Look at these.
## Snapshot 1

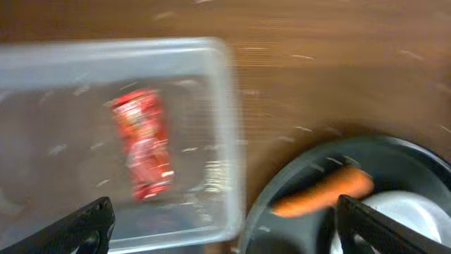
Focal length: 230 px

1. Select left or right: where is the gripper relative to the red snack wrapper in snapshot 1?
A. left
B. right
B. right
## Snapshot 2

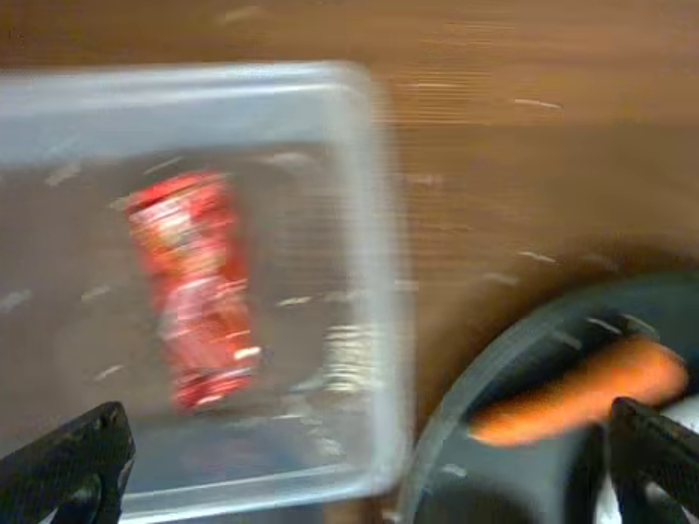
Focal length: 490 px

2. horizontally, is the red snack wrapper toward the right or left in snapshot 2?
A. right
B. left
B. left
